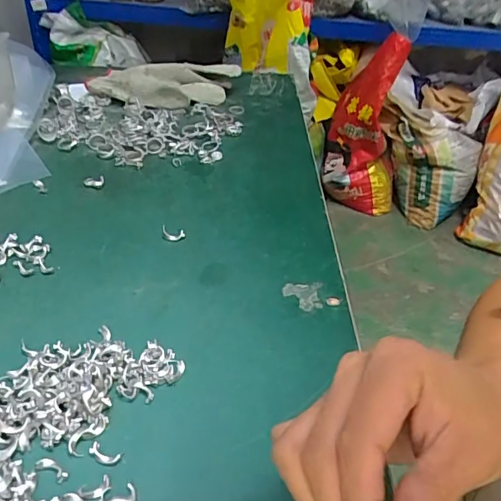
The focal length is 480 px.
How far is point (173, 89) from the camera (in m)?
0.60
